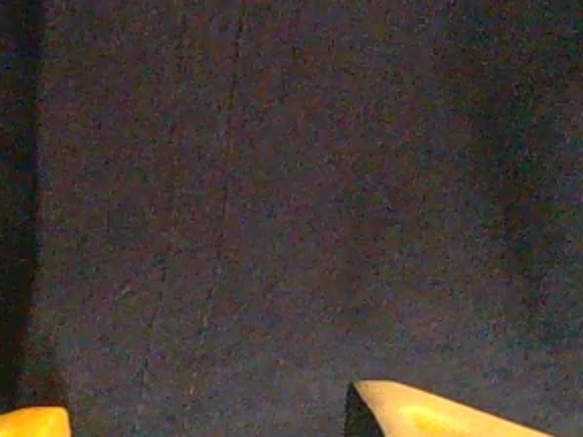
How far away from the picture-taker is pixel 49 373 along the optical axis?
106 millimetres

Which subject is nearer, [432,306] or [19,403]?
[19,403]

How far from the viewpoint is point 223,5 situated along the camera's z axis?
0.091m

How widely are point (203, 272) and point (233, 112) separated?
23mm

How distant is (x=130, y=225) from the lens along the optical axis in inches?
3.95

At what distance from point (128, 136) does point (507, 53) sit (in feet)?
0.174

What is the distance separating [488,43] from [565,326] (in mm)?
56

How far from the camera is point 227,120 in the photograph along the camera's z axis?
0.099 meters

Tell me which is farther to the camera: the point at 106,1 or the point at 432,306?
the point at 432,306

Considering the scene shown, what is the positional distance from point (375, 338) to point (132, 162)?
0.164ft

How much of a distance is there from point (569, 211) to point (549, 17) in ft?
0.108

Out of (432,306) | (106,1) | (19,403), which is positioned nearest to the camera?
(106,1)

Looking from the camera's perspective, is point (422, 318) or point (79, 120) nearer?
point (79, 120)

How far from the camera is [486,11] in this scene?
0.348 ft

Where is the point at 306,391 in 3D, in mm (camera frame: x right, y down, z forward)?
(2, 26, 126)

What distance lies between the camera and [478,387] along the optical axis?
0.140 meters

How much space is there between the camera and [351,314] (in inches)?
4.80

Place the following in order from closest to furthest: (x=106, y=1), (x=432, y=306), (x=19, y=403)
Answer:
(x=106, y=1) < (x=19, y=403) < (x=432, y=306)

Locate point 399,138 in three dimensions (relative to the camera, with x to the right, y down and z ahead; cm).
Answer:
(1.4, -1.1, 11.0)

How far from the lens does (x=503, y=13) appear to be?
4.21 inches

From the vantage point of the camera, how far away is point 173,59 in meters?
0.092

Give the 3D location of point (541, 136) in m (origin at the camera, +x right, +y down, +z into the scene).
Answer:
(0.036, -0.012, 0.120)

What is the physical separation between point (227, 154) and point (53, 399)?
4.1 cm
